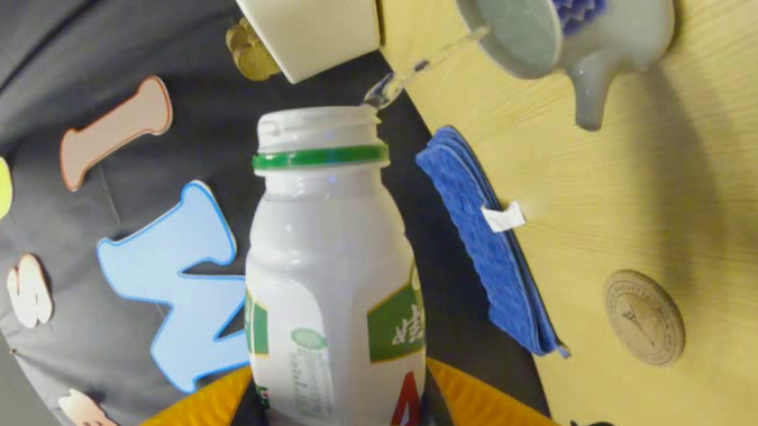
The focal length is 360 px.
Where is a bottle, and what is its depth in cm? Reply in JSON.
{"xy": [331, 279], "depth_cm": 8.9}
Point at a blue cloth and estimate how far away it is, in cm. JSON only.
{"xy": [447, 161], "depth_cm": 45.1}
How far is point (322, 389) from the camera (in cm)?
9.2
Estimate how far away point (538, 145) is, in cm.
26.1
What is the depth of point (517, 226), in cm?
38.2
